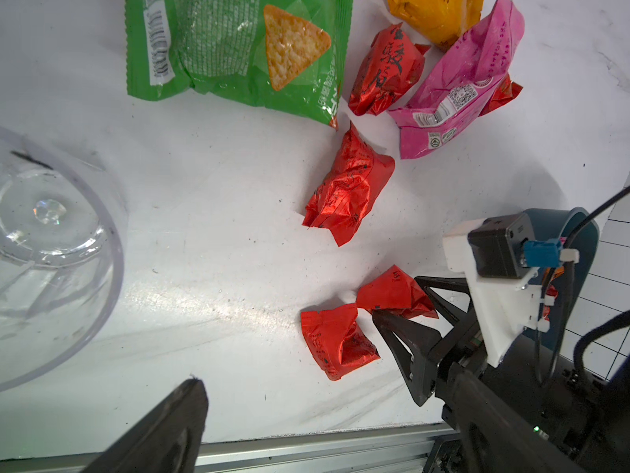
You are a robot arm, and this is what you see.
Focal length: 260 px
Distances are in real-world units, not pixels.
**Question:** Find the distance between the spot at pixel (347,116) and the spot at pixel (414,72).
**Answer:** 5.8 centimetres.

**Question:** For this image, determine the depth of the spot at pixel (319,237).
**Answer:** 24.0 centimetres.

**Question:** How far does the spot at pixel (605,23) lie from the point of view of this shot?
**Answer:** 39.3 centimetres.

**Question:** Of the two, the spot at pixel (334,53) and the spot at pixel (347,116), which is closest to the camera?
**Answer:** The spot at pixel (334,53).

